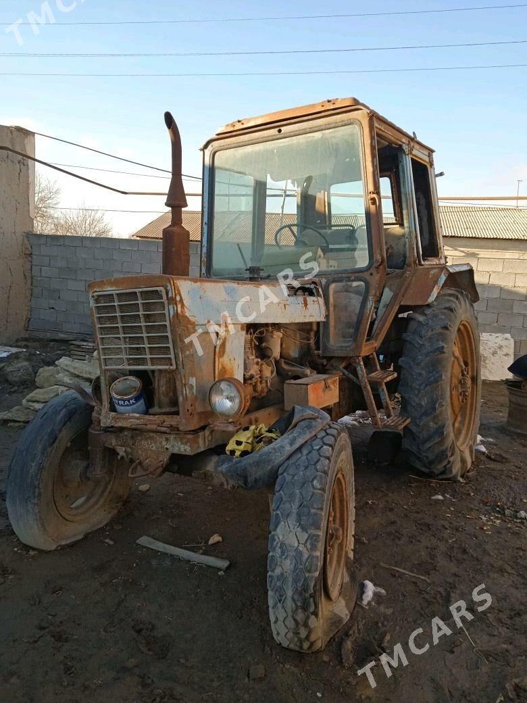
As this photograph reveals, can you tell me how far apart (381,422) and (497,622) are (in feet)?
4.63

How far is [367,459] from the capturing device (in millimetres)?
4691

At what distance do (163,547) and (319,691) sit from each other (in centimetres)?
133

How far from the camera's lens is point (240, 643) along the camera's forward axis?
233 cm

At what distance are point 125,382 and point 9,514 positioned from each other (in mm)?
1100

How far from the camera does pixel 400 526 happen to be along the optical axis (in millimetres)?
3455

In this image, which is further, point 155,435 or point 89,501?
point 89,501

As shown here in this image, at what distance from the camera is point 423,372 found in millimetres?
3795

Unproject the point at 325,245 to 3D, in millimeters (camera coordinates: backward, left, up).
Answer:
(-3670, -423, 728)

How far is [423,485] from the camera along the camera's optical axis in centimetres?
414

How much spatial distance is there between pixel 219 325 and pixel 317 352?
0.99 metres

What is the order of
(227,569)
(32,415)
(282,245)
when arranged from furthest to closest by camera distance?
(32,415) → (282,245) → (227,569)

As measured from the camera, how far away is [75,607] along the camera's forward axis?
259 centimetres

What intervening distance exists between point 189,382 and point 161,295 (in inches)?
17.3

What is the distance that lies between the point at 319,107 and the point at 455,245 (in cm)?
802

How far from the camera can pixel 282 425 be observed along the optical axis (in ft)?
9.13

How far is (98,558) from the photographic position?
3.05 meters

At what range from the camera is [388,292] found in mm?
3828

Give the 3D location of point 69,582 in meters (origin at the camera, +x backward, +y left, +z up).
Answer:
(-2.79, 1.01, -1.20)

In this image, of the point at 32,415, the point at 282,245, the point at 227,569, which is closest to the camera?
the point at 227,569

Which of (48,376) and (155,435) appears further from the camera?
(48,376)

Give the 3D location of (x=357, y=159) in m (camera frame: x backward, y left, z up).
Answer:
(-3.46, -0.60, 1.24)

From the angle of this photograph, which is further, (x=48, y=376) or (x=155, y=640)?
(x=48, y=376)
